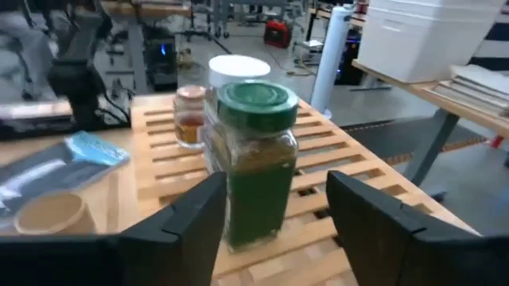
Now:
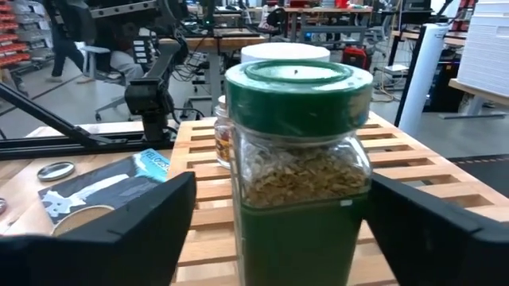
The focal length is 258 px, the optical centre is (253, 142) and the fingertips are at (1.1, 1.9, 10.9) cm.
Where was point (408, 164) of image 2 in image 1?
[318, 135]
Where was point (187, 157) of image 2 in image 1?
[148, 141]
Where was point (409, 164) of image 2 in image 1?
[319, 136]
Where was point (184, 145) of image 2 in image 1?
[141, 130]
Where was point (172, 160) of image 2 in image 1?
[132, 145]
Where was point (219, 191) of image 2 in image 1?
[189, 165]
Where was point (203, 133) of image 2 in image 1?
[156, 117]
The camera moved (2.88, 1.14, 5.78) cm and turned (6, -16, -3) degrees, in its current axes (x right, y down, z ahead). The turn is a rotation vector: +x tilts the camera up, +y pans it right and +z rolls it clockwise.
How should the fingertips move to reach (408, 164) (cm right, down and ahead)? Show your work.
Same point in image 1: (318, 135)
Lens distortion: small
Corrected for the turn = (318, 135) rotated by (-6, 16, 3) degrees = (403, 169)
Parallax in x = 403 - 408 = -5 px, too small to triangulate
Depth by eye ≈ 23.3 cm
Right of the camera = (x - centre x) · depth / focal length = (408 - 253) · 23.3 / 258 = 14.0 cm
Down from the camera = (y - centre y) · depth / focal length = (164 - 142) · 23.3 / 258 = 2.0 cm
Offset = (right, down, depth) - fingertips = (14.0, 2.0, 23.3) - (1.1, 1.9, 10.9) = (12.9, 0.1, 12.4) cm
Is that point where the fingertips would close? no
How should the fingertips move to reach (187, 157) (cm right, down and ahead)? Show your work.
Same point in image 1: (148, 141)
Lens distortion: small
Corrected for the turn = (148, 141) rotated by (-6, 16, 3) degrees = (224, 164)
Parallax in x = 224 - 187 = 37 px
Pixels from centre = 224 - 253 = -29 px
Depth = (focal length · move right - pixels from centre · move ahead) / parallax = (258 · 2.88 - (-29) · 5.78) / 37 = (743.04 - (-167.62)) / 37 = 910.66 / 37 = 24.6 cm
Right of the camera = (x - centre x) · depth / focal length = (187 - 253) · 24.6 / 258 = -6.3 cm
Down from the camera = (y - centre y) · depth / focal length = (157 - 142) · 24.6 / 258 = 1.4 cm
Offset = (right, down, depth) - fingertips = (-6.3, 1.4, 24.6) - (1.1, 1.9, 10.9) = (-7.4, -0.5, 13.7) cm
Is that point where the fingertips would close? no
